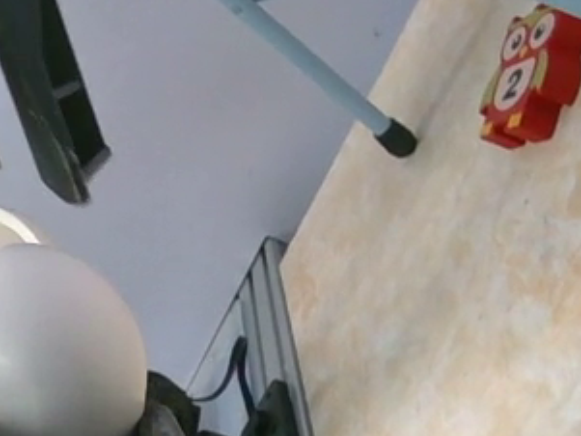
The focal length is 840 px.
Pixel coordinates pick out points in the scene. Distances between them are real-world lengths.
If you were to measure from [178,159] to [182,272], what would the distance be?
0.126m

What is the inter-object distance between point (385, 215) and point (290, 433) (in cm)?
16.5

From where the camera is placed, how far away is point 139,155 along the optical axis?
78.5 centimetres

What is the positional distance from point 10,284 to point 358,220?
1.772 ft

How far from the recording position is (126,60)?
0.742m

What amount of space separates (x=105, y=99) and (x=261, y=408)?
0.311 meters

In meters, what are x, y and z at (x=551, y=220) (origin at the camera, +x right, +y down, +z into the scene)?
(0.117, 0.003, 0.428)

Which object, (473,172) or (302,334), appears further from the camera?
(302,334)

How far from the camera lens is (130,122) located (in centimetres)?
76.9

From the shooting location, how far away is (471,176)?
51.6 centimetres

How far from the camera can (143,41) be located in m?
0.737

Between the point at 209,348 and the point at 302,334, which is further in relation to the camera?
the point at 209,348

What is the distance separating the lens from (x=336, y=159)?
74.2 centimetres

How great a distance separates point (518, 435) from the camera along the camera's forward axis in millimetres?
389

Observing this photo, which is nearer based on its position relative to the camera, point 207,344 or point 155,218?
point 155,218

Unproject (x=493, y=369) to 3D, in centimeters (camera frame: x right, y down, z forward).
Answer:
(9.3, 7.3, 42.3)

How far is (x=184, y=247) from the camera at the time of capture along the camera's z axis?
0.840 meters

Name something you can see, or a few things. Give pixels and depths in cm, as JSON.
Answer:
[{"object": "red owl", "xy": [524, 72], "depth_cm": 46.2}]
